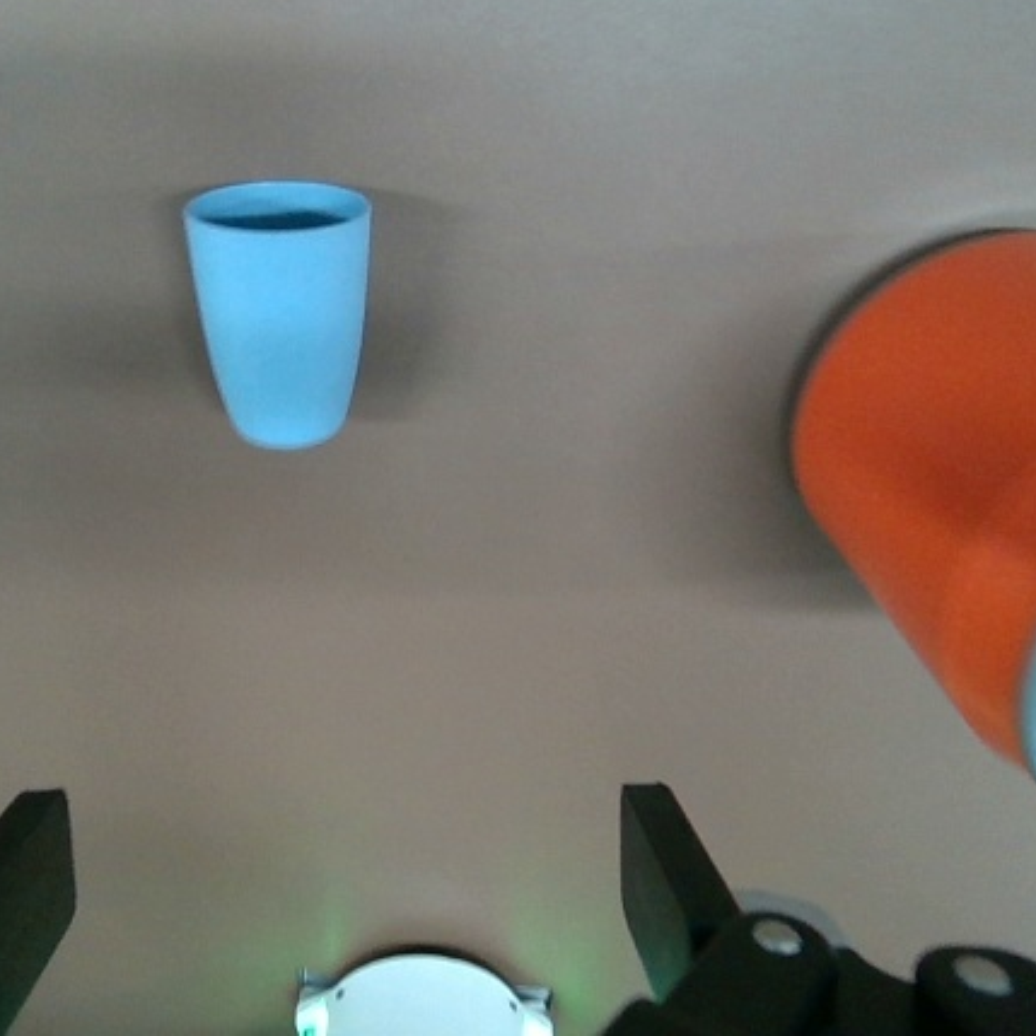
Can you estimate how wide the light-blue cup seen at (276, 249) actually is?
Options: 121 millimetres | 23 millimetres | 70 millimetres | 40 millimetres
70 millimetres
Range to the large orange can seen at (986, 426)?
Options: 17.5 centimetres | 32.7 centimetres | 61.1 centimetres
32.7 centimetres
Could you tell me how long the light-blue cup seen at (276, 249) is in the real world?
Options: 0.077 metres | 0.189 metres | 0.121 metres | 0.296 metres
0.121 metres
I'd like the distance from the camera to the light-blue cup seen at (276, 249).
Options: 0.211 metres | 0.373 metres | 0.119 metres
0.373 metres
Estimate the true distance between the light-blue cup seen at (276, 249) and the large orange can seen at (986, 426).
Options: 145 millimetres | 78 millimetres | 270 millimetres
270 millimetres
